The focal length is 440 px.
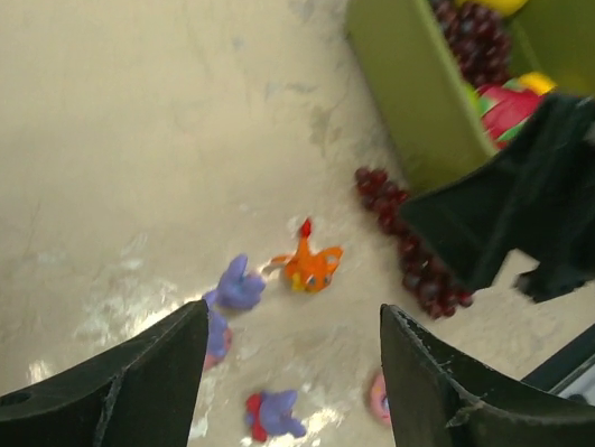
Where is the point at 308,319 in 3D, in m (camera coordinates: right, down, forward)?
(0.012, 0.103, 0.464)

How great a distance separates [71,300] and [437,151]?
39.2cm

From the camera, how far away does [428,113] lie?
455mm

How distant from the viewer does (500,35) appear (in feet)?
1.81

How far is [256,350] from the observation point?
439mm

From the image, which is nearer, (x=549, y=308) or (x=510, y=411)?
(x=510, y=411)

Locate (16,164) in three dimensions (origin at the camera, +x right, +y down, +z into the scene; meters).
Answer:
(-0.273, -0.057, 0.435)

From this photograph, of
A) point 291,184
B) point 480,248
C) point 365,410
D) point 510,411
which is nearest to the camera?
point 510,411

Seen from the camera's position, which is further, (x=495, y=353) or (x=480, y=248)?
(x=495, y=353)

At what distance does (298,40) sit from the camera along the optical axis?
0.58 m

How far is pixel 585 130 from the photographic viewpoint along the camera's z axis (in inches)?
6.98

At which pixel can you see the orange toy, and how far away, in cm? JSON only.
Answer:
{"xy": [312, 266], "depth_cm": 41.8}

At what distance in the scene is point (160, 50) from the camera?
0.52 metres

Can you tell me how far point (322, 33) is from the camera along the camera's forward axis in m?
0.59

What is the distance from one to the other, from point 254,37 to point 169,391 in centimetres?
53.1

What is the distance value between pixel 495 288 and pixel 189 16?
50.9cm

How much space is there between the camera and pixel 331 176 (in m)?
0.53

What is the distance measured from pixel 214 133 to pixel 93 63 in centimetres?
14.9
